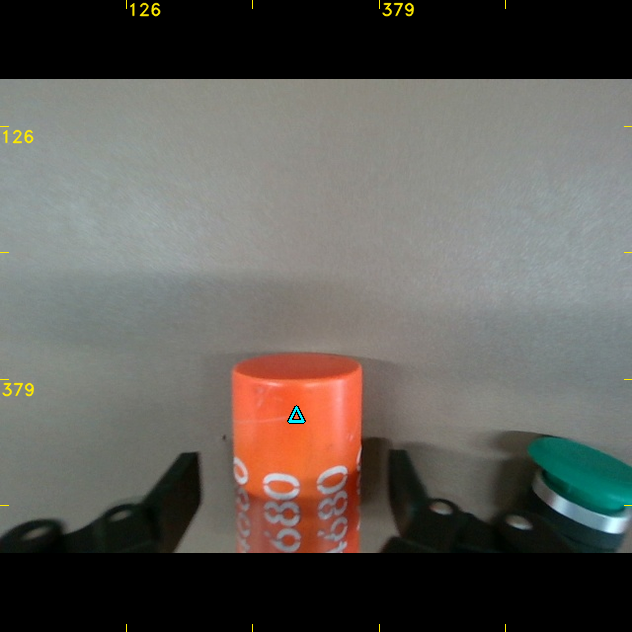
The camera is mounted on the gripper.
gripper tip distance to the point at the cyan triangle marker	5.7 cm
